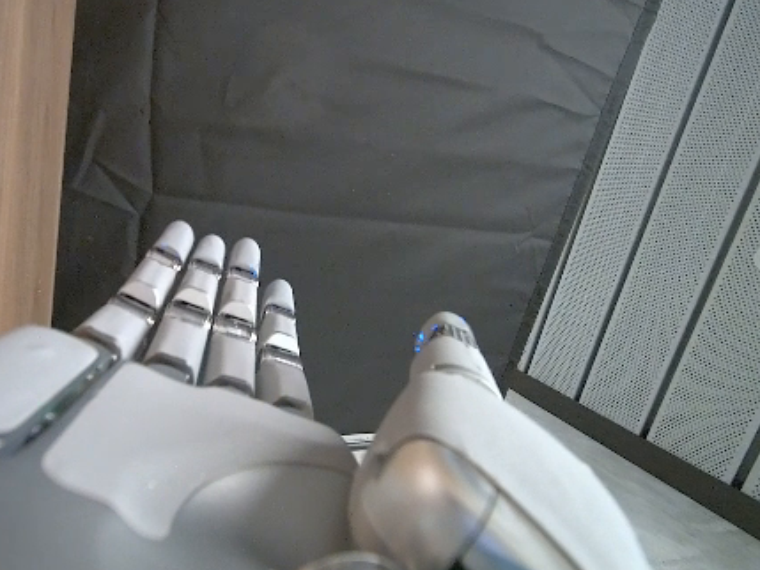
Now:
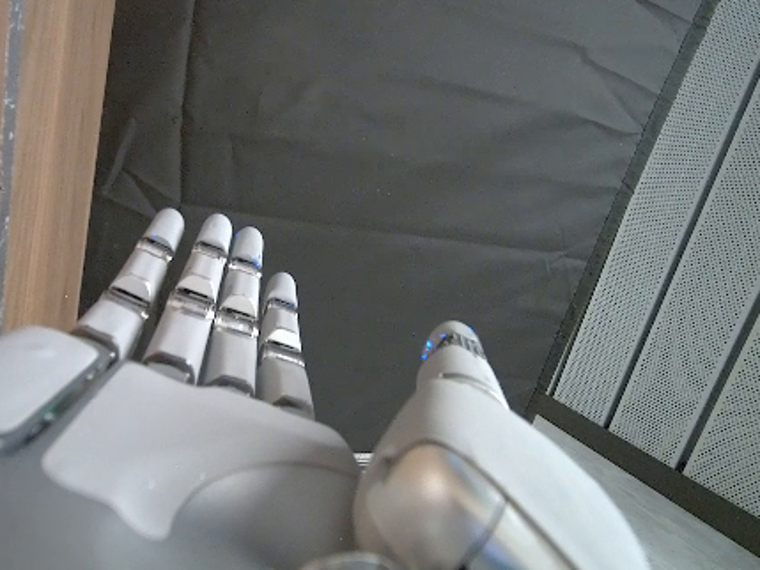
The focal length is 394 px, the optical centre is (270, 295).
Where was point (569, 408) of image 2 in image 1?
[542, 382]
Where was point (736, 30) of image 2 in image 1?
[689, 14]
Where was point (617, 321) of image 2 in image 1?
[584, 297]
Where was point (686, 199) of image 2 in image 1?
[646, 178]
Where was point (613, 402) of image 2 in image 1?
[583, 375]
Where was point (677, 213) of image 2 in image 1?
[639, 192]
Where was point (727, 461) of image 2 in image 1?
[685, 425]
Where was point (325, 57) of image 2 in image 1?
[291, 45]
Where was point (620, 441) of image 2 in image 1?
[589, 412]
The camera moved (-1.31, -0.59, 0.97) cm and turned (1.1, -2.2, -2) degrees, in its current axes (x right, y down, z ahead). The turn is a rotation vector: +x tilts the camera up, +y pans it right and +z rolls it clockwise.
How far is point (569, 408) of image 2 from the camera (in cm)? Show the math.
Match in image 1: (542, 382)
Lens distortion: small, but non-square pixels can throw off triangulation
Depth by eye: about 133.9 cm
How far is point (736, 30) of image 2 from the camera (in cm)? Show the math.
Match in image 1: (689, 14)
Lens distortion: small, but non-square pixels can throw off triangulation
Depth by eye: about 107.1 cm
